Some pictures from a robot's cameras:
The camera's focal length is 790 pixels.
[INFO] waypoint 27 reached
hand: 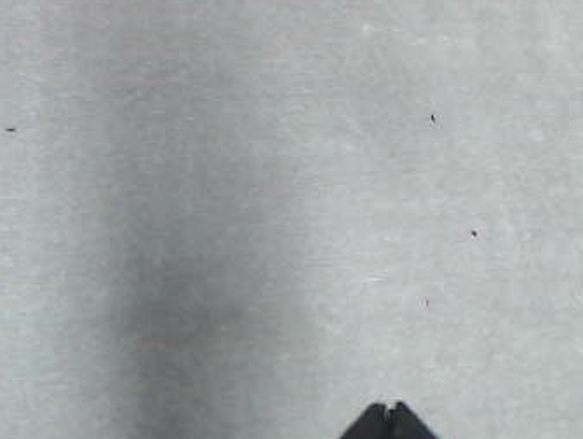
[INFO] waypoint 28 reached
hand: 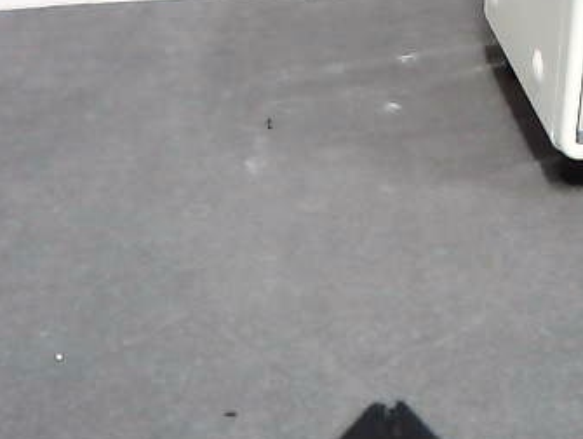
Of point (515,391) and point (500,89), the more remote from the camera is point (500,89).
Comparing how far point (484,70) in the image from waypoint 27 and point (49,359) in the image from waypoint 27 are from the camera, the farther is point (484,70) in the image from waypoint 27.
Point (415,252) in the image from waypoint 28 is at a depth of 0.356 m.
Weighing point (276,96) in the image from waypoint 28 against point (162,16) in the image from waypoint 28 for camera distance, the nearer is point (276,96) in the image from waypoint 28.
